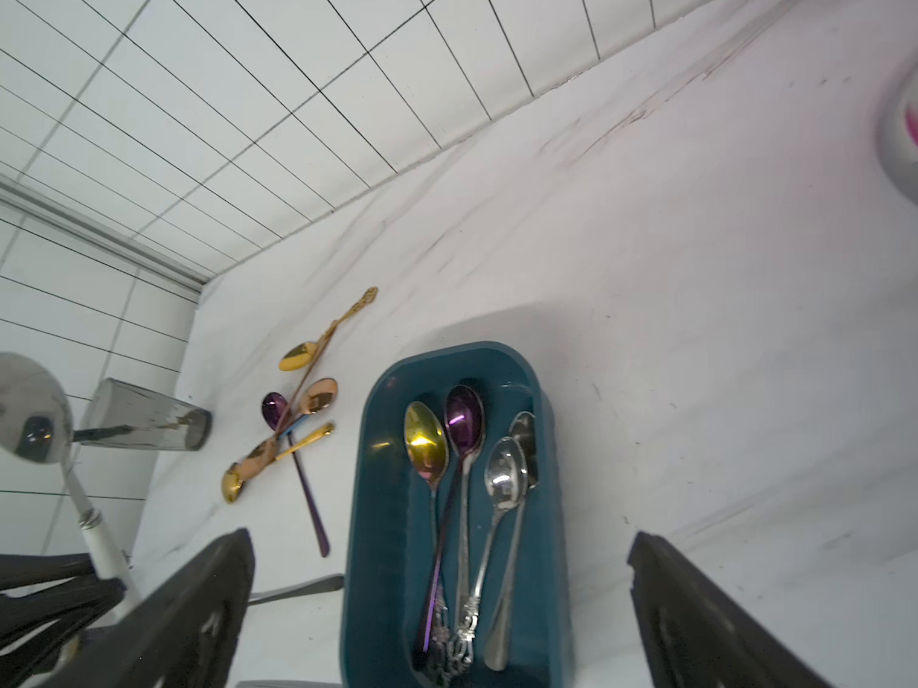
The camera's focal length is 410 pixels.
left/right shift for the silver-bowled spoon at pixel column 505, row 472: 50 mm right
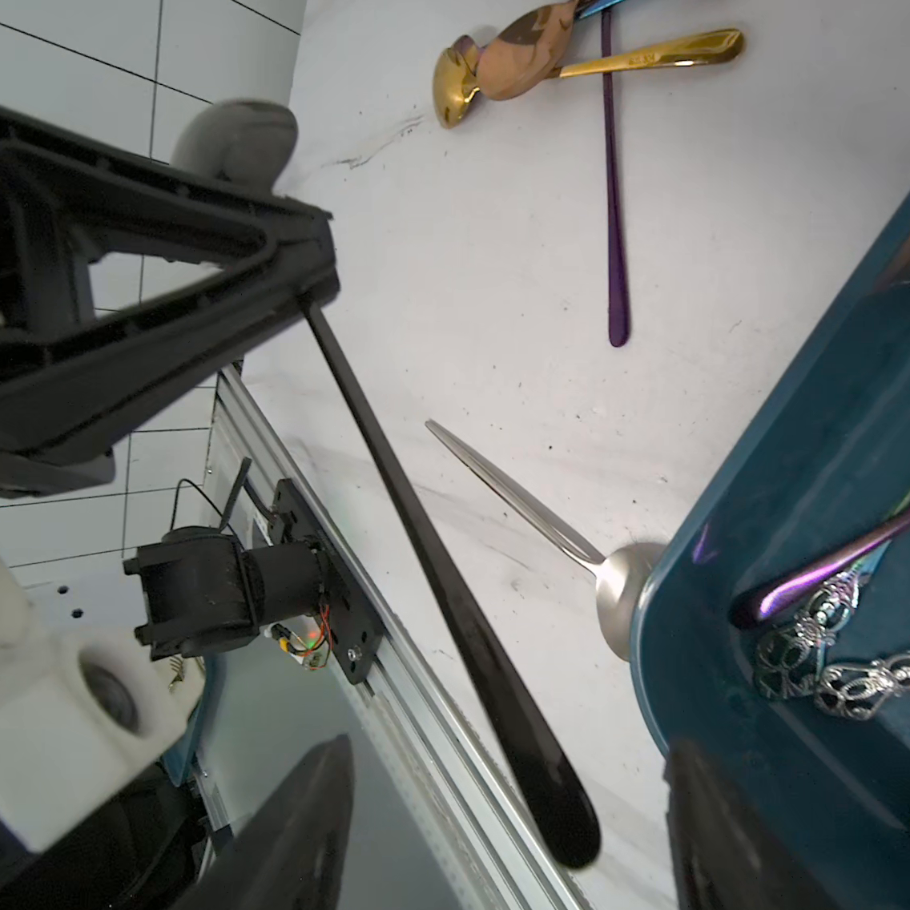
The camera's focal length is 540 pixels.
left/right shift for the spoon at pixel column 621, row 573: 57 mm right
